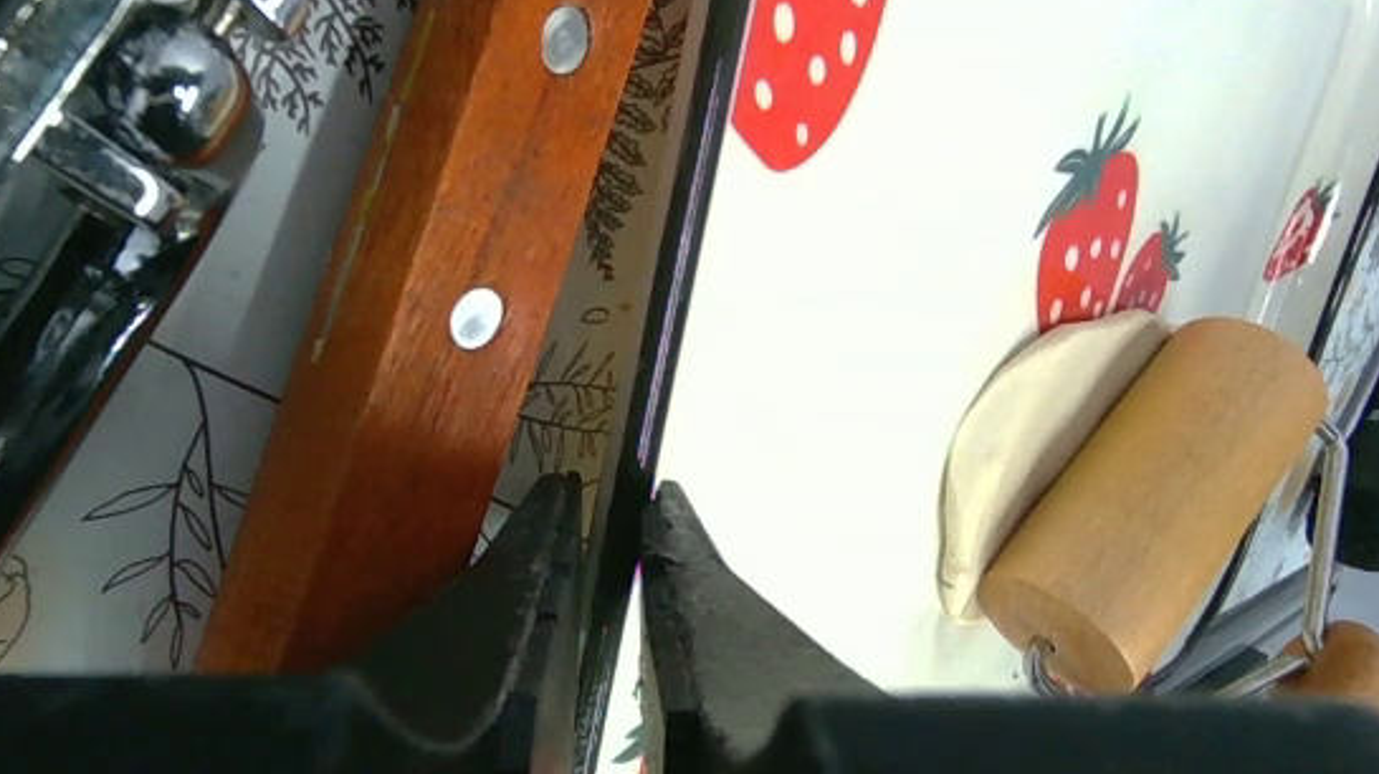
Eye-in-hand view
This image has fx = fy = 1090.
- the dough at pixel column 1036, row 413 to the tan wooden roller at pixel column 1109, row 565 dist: 37 mm
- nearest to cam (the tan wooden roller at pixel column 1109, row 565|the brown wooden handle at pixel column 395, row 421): the brown wooden handle
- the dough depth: 250 mm
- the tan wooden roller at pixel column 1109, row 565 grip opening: 40 mm
